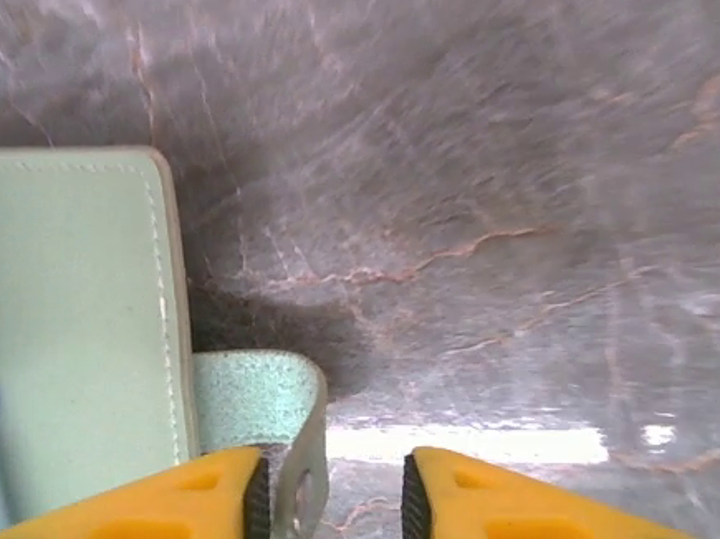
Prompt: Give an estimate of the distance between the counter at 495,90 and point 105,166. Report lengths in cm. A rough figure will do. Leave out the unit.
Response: 7

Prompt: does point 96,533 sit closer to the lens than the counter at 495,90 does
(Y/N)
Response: Y

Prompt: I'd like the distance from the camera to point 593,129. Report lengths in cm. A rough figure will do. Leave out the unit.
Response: 12

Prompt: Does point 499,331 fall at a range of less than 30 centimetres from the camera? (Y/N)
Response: Y

